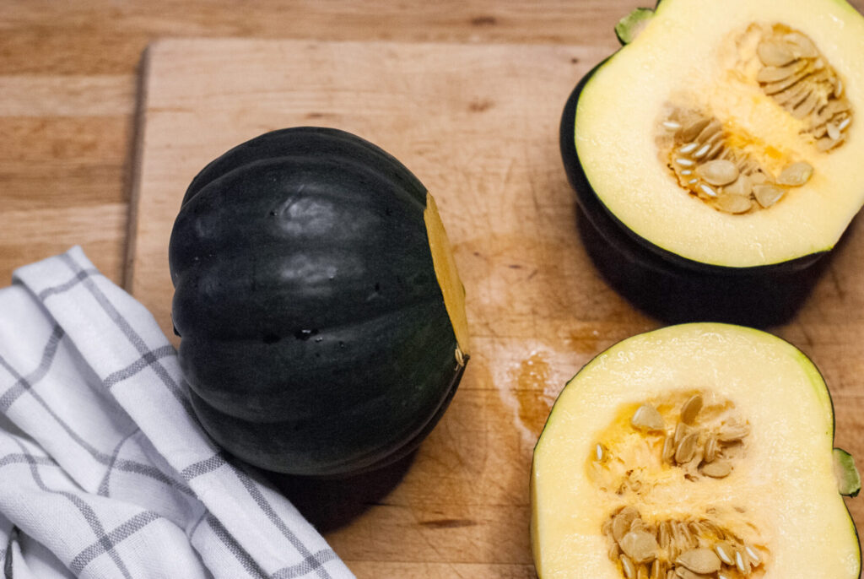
Would you say the cut end of squash at (447, 278) sits under 0.8 m away from the camera?
[A] No [B] Yes

B

Depth estimate for the whole dark green squash at (315, 303), please.
[A] 0.18 m [B] 0.37 m

B

At what distance from the camera does the spot at (474, 24) appear?
[A] 0.76 m [B] 0.51 m

B

What's the straight distance from the whole dark green squash at (315, 303) over to the cut end of squash at (447, 278)?
[A] 0.06 m [B] 0.24 m [C] 0.50 m [D] 0.12 m

A

Find the depth of the spot at (101, 431).
[A] 0.76 m [B] 0.25 m [C] 1.33 m [D] 0.43 m

D

